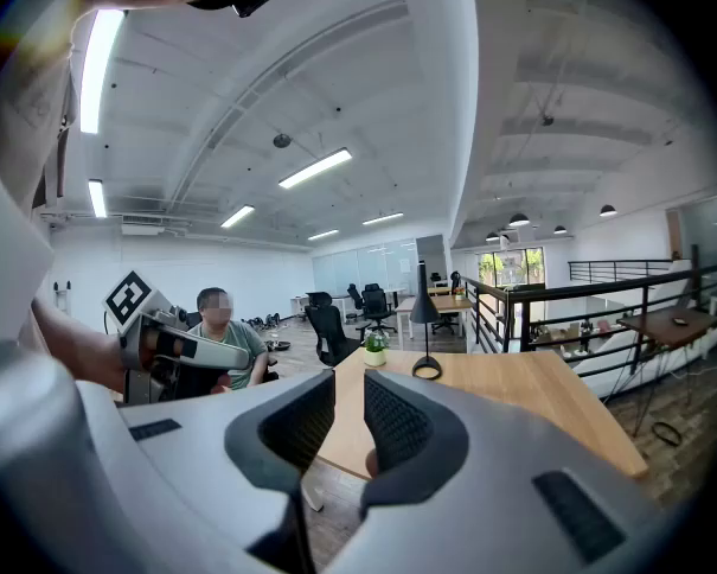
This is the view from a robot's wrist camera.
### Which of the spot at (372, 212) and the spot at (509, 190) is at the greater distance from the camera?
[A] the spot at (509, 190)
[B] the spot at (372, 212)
B

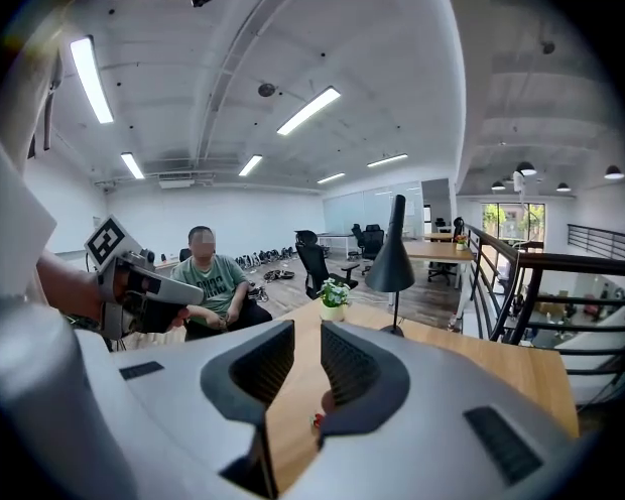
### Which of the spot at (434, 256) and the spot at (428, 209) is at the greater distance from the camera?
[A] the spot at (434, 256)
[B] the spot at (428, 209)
B

